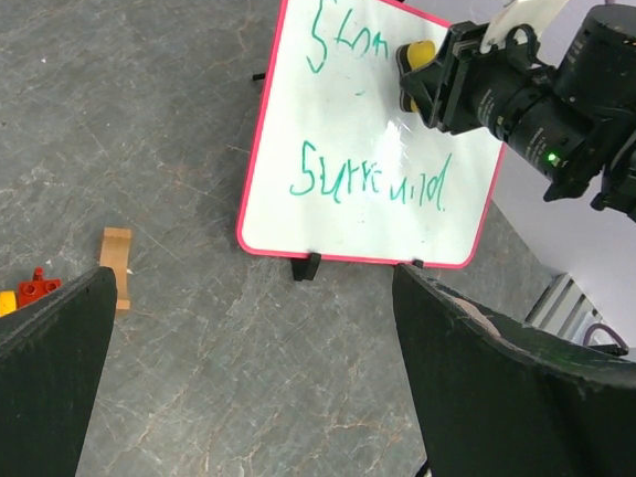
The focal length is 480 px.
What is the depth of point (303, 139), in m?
0.47
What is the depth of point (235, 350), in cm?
46.0
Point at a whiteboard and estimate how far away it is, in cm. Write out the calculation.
Position in the image: (369, 186)
Edges: (355, 260), (406, 7)
Apparent size = √((406 - 355)² + (260 - 7)²) = 258 px
Real size ≈ 27.0 cm
Depth = focal length × real size / apparent size = 480 × 27.0 / 258 = 50.2 cm
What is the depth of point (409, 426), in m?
0.51
